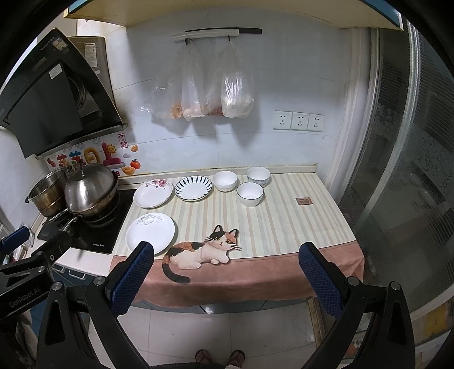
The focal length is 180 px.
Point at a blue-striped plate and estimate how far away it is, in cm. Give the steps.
Pixel: (196, 187)
Endpoints: (174, 188), (211, 188)
Size in pixels = 211 - 174 = 37 px
Actual size ≈ 17.8 cm
Distance = focal length * actual size / size in pixels = 180 * 17.8 / 37 = 86.6 cm
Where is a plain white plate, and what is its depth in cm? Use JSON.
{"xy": [155, 228], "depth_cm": 65.7}
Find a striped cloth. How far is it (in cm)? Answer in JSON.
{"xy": [275, 227], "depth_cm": 64.5}
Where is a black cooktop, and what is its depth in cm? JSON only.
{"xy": [98, 240], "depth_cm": 59.3}
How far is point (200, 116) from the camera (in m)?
0.590
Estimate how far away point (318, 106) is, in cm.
66.0
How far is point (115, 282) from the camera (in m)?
0.066
